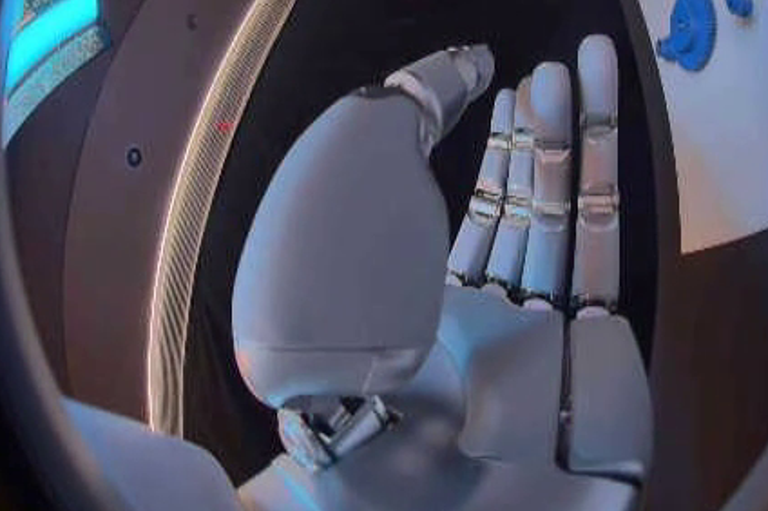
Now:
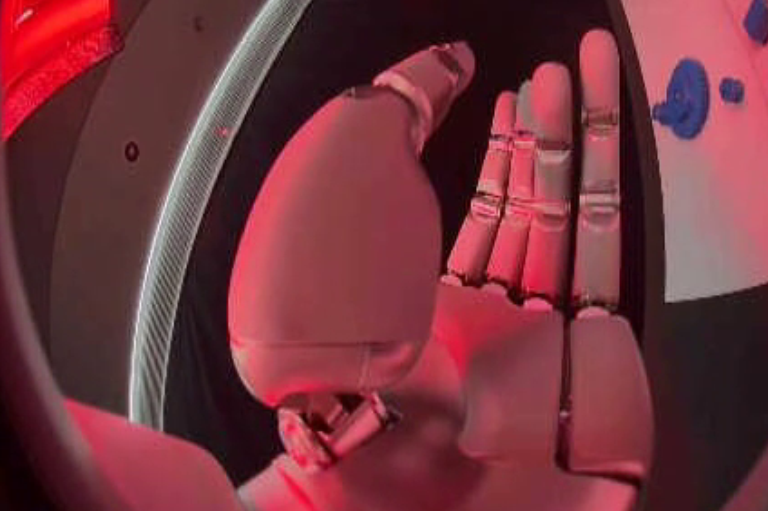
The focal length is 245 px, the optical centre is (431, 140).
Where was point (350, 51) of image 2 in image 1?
[345, 31]
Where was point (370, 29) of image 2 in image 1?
[364, 7]
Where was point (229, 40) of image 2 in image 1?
[223, 35]
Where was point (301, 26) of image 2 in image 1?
[295, 12]
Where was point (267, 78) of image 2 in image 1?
[264, 69]
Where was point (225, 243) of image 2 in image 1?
[232, 237]
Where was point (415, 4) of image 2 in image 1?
out of view
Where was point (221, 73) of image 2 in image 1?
[218, 68]
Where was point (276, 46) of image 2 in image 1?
[271, 35]
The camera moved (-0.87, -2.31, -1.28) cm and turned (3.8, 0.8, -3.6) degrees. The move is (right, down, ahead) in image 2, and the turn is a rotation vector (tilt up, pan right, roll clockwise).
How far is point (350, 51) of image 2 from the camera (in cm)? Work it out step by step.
Match in image 1: (345, 31)
Lens distortion: too large to triangulate
Depth by eye ≈ 101.8 cm
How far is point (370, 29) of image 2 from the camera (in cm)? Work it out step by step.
Match in image 1: (364, 7)
Lens distortion: too large to triangulate
Depth by eye ≈ 102.3 cm
